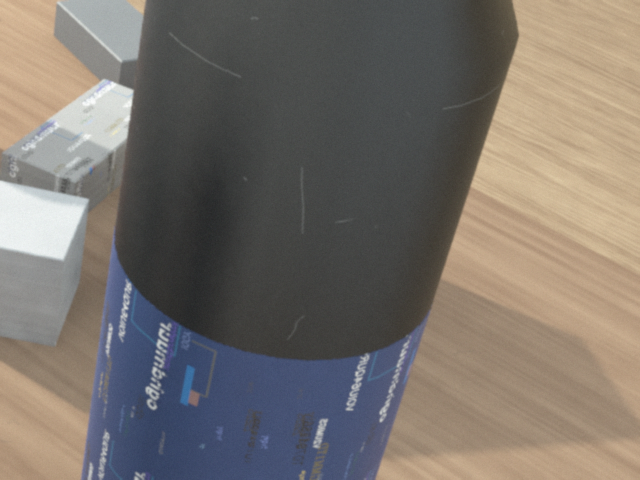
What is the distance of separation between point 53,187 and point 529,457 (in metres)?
0.25

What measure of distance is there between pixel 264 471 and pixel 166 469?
0.03m

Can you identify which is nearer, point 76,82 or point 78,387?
point 78,387

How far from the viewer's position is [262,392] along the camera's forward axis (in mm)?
304

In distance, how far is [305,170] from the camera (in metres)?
0.27

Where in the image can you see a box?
(75, 147)

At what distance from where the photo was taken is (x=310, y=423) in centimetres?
31.3

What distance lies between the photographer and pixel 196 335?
0.981ft

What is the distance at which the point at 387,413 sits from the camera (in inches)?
13.16

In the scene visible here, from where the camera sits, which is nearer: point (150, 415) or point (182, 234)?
point (182, 234)

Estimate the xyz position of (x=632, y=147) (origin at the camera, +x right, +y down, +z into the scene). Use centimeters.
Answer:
(68.2, -20.2, 268.9)

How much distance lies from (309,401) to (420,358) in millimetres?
255

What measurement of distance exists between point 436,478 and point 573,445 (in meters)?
0.07

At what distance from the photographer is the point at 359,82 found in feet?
0.84

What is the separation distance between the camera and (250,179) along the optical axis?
0.27 metres

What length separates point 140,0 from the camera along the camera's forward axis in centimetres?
278.4

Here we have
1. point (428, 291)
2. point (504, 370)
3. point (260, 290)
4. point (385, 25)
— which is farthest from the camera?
point (504, 370)

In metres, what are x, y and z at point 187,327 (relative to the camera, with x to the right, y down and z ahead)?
(-0.032, 0.021, 0.299)
